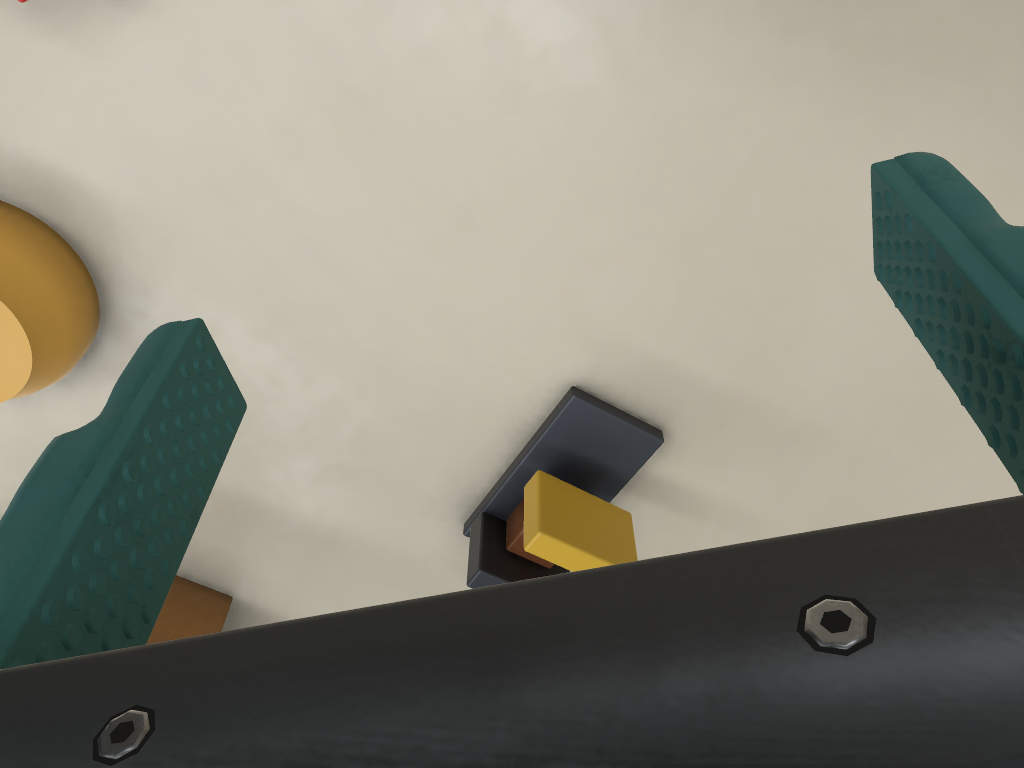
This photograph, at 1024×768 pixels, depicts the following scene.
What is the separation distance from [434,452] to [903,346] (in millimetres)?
299

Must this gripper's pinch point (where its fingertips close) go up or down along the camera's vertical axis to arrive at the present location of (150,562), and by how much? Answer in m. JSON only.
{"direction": "down", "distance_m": 0.040}

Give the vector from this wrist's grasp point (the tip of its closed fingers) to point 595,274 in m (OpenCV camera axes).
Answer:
(0.045, -0.048, 0.365)

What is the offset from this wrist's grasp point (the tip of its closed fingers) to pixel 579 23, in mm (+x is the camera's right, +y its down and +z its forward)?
(30, -160, 287)

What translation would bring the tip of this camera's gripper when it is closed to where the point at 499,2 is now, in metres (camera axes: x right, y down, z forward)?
(-0.009, -0.168, 0.282)

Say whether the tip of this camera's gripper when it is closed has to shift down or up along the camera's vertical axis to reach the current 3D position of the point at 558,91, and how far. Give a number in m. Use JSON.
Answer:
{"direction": "up", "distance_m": 0.133}

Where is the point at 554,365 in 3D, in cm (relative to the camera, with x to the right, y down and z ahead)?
(2.6, -1.1, 55.4)

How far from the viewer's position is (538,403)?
570 millimetres

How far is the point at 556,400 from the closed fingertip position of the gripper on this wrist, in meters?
0.418

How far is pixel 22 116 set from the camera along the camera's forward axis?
1.539 ft

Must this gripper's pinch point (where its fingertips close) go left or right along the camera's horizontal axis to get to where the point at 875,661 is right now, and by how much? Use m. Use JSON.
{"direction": "right", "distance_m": 0.019}

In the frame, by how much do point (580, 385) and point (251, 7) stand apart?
279 millimetres

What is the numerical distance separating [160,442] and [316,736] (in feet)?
0.277

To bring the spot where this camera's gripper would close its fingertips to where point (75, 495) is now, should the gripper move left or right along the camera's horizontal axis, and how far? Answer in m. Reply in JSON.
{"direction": "left", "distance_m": 0.060}

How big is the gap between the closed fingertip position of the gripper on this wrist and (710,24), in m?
0.341

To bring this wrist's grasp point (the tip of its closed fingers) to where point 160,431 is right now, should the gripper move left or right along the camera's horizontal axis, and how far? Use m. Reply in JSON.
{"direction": "left", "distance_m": 0.056}

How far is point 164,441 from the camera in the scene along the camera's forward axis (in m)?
0.135

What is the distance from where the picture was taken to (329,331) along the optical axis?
54.2 cm

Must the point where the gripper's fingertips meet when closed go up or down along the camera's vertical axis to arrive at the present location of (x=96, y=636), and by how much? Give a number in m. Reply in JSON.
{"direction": "down", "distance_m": 0.046}

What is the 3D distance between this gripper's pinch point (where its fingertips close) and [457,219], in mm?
357
